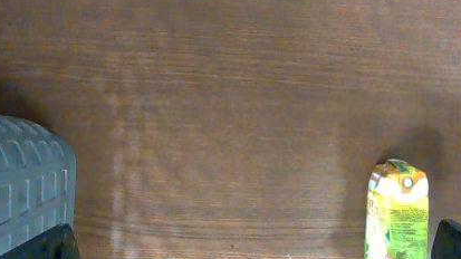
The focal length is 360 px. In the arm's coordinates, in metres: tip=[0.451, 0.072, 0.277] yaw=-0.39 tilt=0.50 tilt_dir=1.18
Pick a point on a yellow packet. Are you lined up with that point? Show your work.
Yellow packet: pixel (396, 220)
Spot straight below the gripper: (256, 159)
Error right in the picture ≈ 0.126 m
Error up in the picture ≈ -0.050 m
Picture right, in the arm's axes = (cos(yaw), sin(yaw)) = (cos(-0.39), sin(-0.39)) = (0.925, -0.380)
Picture up, in the arm's axes = (-sin(yaw), cos(yaw)) = (0.380, 0.925)
Move = error right * picture right + error up * picture up = 0.126 * (0.925, -0.380) + (-0.050) * (0.380, 0.925) = (0.098, -0.094) m
Goal = tip + move = (0.451, 0.072) + (0.098, -0.094) = (0.549, -0.022) m
Distance to move = sqrt(0.098^2 + (-0.094)^2) = 0.136 m
Lined up (within 0.02 m)? 0.136 >= 0.02, so no
